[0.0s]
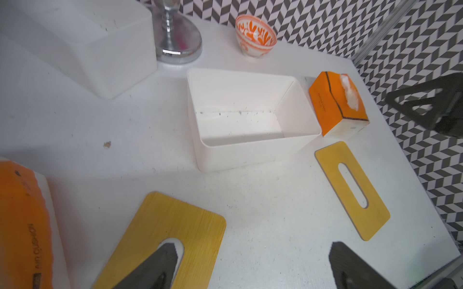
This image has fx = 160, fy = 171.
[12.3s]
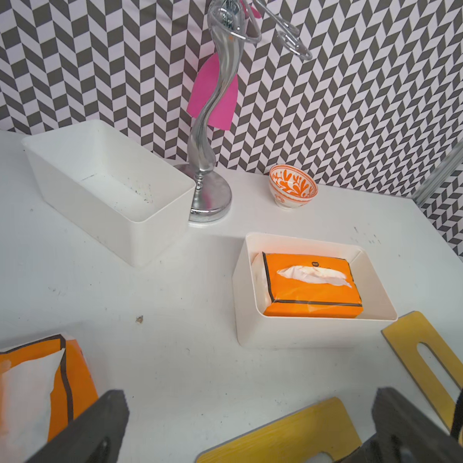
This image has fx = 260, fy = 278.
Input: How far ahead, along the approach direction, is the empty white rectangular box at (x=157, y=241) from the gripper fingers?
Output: 30.4 centimeters.
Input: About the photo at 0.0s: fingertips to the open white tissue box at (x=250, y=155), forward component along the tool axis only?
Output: Around 18.5 centimeters forward.
